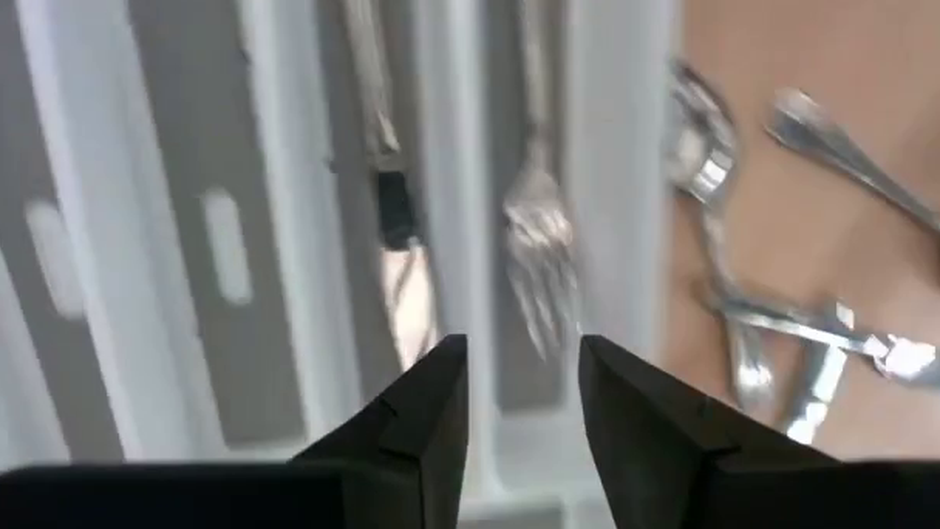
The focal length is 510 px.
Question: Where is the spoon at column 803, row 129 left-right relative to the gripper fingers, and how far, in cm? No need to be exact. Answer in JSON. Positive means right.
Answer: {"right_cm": 13}

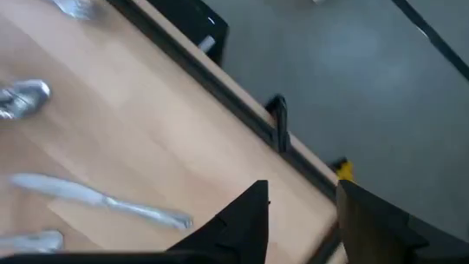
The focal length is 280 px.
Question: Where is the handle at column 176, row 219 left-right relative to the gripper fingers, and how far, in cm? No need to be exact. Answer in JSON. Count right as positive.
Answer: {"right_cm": -14}

